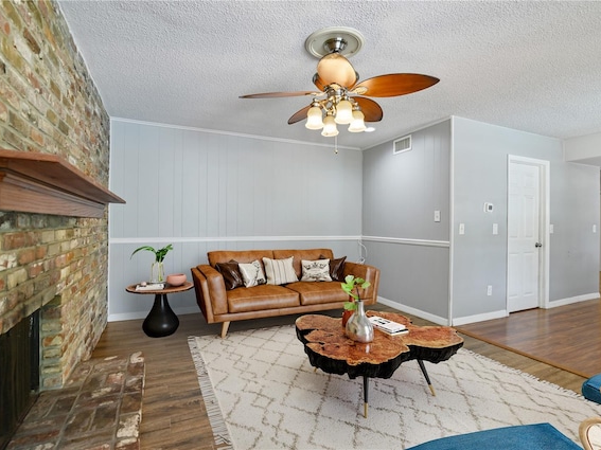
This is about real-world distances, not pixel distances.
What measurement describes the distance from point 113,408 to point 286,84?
2.64 meters

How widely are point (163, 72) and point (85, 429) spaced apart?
252 centimetres

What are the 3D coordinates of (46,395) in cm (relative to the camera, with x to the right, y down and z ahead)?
(-135, 91, 172)

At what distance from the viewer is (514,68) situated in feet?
8.29

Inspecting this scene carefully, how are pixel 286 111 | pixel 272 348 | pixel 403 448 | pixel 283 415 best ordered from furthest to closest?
pixel 286 111
pixel 272 348
pixel 283 415
pixel 403 448

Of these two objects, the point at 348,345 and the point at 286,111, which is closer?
the point at 348,345

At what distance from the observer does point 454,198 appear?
3.73 meters

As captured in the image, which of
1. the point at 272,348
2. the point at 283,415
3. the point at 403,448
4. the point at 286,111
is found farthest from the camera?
the point at 286,111

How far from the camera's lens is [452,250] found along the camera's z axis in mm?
3700

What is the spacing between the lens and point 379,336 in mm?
2207

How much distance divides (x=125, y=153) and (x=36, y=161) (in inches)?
135

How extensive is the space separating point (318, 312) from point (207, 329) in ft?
4.44

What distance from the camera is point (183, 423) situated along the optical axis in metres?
1.91

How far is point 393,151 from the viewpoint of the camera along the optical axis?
465cm

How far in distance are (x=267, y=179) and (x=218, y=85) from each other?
1.89m

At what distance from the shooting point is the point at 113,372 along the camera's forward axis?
2.02m

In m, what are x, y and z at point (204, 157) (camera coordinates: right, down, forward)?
(-1.30, -0.92, 4.34)

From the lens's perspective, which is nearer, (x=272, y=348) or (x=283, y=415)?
(x=283, y=415)

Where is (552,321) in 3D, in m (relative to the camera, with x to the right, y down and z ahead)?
(3.10, 1.18, 3.88)

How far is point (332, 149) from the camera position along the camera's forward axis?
5.12 meters

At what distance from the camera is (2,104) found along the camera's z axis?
117 cm

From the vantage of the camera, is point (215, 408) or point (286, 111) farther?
point (286, 111)

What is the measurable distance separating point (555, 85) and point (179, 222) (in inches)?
169
